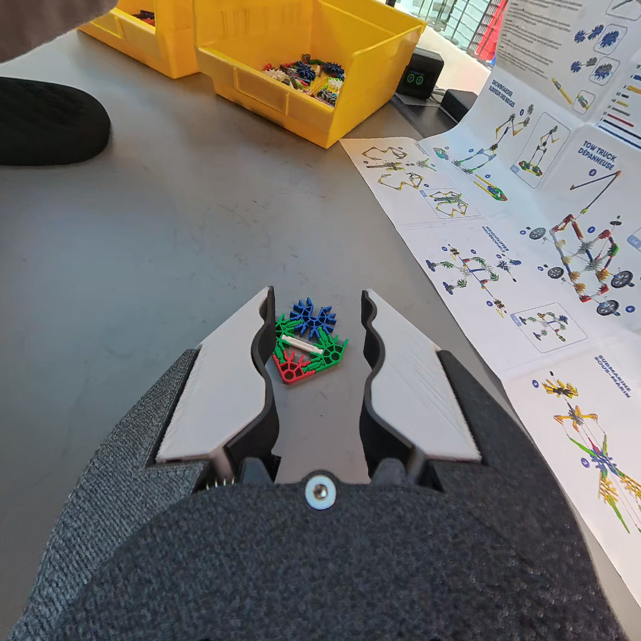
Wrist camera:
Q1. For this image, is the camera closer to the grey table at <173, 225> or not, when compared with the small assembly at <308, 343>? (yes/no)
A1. no

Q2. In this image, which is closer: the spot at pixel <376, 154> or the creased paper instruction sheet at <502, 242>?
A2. creased paper instruction sheet at <502, 242>

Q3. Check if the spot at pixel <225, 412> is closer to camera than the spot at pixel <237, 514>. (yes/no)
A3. no

